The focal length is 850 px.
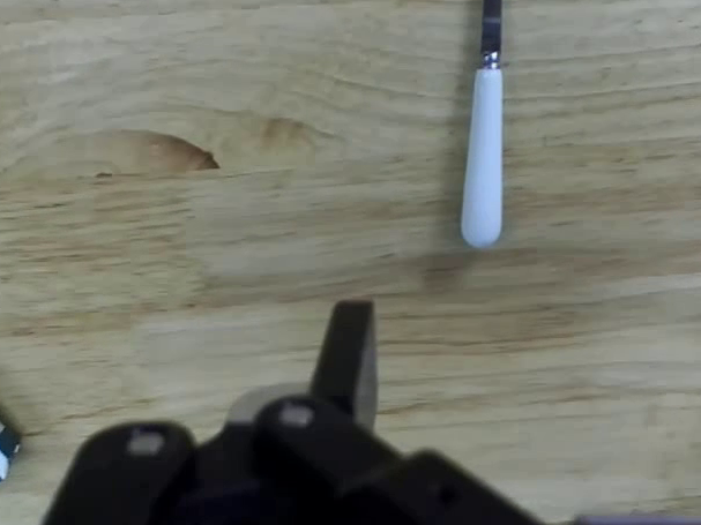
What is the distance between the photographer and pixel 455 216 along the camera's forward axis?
28.9 centimetres

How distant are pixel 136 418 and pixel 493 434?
0.444ft

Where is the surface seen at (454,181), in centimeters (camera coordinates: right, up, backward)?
(3.5, 2.7, -28.4)

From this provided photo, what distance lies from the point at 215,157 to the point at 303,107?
0.112 ft

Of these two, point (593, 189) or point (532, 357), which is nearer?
point (593, 189)

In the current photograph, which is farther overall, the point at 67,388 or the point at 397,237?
the point at 67,388

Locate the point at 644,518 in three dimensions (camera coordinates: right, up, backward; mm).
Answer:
(121, -106, -341)

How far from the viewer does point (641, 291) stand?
29.7 centimetres

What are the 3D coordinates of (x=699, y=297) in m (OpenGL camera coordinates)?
(0.127, -0.013, -0.296)

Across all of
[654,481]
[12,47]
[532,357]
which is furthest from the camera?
[654,481]

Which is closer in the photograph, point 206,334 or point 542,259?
point 542,259

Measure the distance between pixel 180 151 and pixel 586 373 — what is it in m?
0.17

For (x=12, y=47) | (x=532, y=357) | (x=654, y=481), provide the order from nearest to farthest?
(x=12, y=47), (x=532, y=357), (x=654, y=481)

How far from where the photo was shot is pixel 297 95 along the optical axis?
27.5 centimetres

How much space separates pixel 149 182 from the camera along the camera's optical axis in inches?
11.47

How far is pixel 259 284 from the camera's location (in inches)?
12.02

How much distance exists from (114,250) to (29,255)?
2.9 centimetres

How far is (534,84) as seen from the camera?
26.8 centimetres

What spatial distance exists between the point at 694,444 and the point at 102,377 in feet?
0.75

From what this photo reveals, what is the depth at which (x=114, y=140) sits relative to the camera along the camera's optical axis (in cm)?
28.6

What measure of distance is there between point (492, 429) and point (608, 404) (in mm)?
46

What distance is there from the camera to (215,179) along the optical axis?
0.29 m

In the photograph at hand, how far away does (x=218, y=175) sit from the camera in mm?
289
